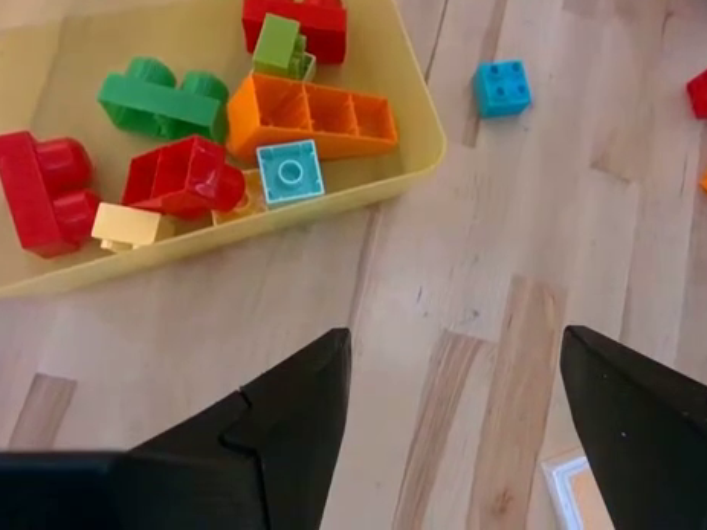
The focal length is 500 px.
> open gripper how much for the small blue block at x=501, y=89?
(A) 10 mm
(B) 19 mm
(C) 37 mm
(C) 37 mm
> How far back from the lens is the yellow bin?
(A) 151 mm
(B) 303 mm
(B) 303 mm
